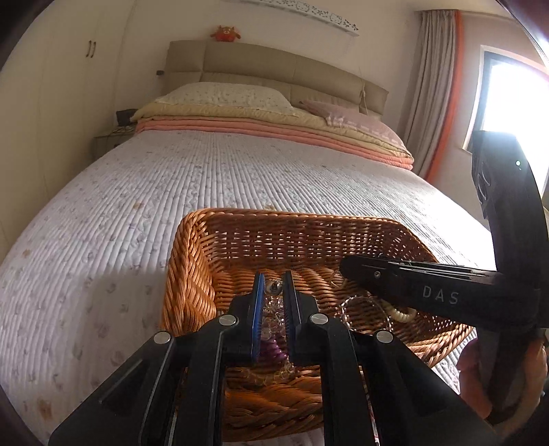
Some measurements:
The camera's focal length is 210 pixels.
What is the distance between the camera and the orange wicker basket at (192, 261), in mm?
roughly 149 millimetres

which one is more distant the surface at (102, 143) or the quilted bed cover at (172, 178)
the surface at (102, 143)

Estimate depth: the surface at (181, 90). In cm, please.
roughly 87.2 centimetres

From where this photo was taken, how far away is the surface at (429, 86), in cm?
roughly 133.5 centimetres

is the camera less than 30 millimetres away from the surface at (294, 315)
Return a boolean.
false

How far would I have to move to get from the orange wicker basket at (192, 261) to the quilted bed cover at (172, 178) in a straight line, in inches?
roughly 12.0 inches

